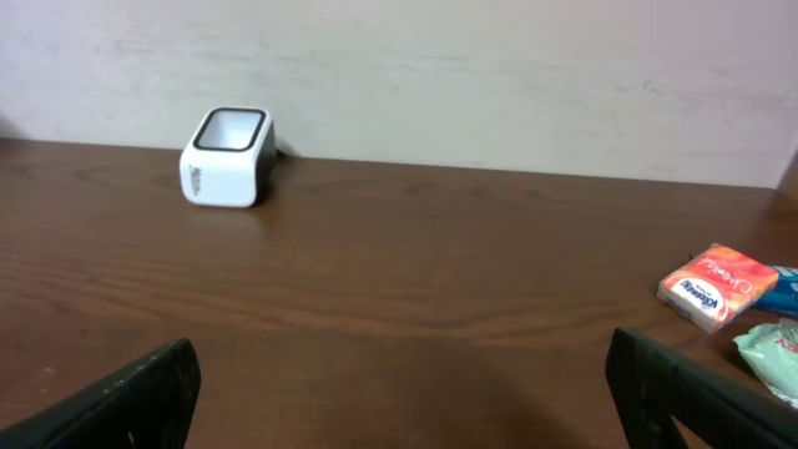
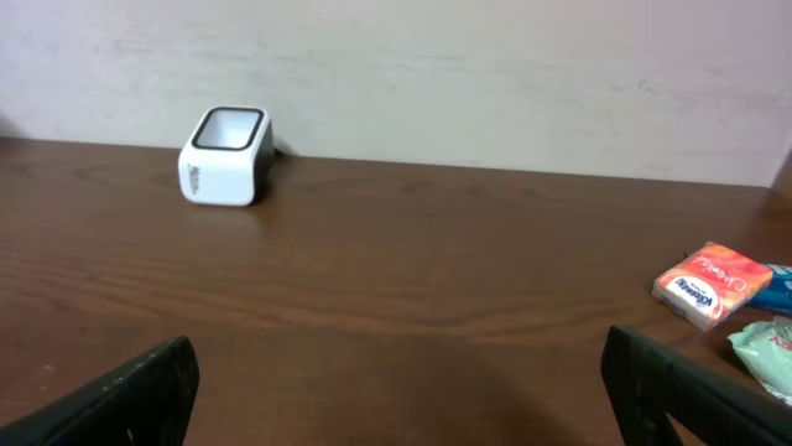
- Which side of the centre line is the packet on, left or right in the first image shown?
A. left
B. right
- B
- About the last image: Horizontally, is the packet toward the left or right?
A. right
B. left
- A
